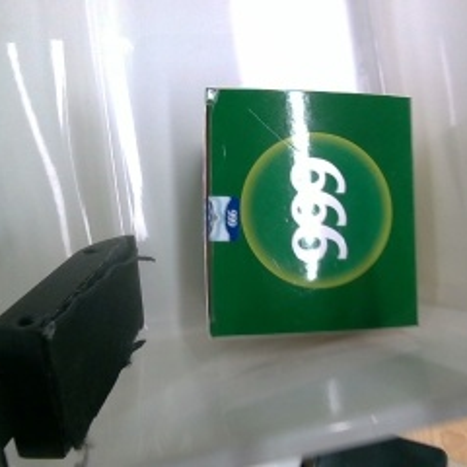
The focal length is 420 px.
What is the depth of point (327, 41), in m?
0.24
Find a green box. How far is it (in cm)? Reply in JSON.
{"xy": [308, 170], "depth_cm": 14.8}
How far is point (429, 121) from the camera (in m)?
0.24
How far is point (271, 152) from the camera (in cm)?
14.6
